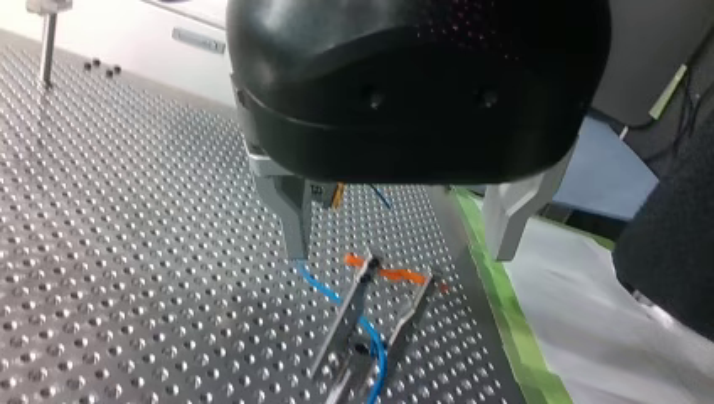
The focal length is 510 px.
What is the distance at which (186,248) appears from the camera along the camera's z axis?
43.2 cm

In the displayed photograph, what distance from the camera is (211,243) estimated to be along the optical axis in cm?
44.9

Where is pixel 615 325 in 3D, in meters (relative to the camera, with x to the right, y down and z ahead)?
(0.314, 0.134, 0.638)

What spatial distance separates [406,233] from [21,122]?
0.42m

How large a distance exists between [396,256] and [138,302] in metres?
0.27

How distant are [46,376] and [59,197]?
0.20 m

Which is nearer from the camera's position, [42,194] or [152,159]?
[42,194]

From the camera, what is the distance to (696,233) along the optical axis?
0.74 m

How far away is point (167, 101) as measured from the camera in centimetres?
71.0

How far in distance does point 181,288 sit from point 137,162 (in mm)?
206

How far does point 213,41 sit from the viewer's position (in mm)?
1179

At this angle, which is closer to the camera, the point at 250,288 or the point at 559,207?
the point at 250,288

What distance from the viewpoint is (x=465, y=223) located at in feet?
2.36

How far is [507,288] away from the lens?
1.916 feet

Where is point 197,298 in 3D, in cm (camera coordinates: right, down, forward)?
(-12.3, 6.0, 38.3)

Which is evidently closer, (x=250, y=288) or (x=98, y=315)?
(x=98, y=315)

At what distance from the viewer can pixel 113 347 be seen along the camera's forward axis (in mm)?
315
